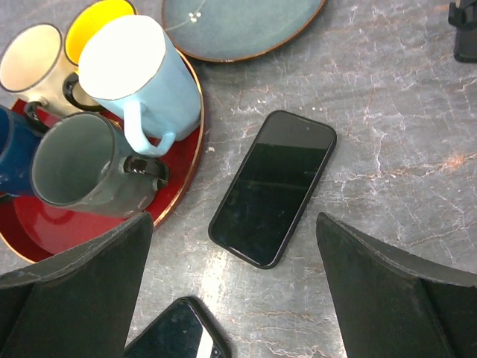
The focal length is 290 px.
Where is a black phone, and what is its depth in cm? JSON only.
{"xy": [261, 209], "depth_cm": 27.7}
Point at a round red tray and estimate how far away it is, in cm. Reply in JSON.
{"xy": [37, 230], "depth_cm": 35.2}
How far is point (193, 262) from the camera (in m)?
0.290
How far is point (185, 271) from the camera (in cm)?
29.0
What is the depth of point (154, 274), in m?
0.298
